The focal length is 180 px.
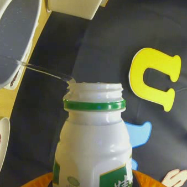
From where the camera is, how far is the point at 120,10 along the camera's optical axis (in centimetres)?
82.4

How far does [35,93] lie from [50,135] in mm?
204

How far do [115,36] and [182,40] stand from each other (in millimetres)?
425

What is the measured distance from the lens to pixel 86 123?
3.90 inches

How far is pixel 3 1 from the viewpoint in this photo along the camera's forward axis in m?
0.07

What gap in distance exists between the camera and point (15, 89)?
50.8 cm

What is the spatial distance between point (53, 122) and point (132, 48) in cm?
52.9

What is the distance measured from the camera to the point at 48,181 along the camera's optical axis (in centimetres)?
11.7

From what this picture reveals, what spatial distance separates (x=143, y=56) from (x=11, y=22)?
0.80 m

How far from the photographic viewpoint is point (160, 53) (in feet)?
2.85

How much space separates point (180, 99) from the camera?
2.897 ft

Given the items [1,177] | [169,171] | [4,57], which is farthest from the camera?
[169,171]

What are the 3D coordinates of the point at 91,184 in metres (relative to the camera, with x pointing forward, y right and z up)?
(0.091, -0.001, -0.059)

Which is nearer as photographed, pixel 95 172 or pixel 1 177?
pixel 95 172

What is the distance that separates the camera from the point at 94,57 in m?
0.78

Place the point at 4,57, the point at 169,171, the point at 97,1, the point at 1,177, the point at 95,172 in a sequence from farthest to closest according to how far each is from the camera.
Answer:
1. the point at 169,171
2. the point at 1,177
3. the point at 97,1
4. the point at 4,57
5. the point at 95,172

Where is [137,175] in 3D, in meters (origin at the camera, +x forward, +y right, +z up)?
(0.120, 0.033, -0.070)

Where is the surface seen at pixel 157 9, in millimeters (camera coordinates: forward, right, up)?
(882, 357, 550)

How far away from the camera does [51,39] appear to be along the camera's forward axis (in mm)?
732

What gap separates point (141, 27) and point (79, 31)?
0.32 m

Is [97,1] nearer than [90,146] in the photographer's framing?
No

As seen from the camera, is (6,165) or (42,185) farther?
(6,165)

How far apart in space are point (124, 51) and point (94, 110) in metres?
0.77
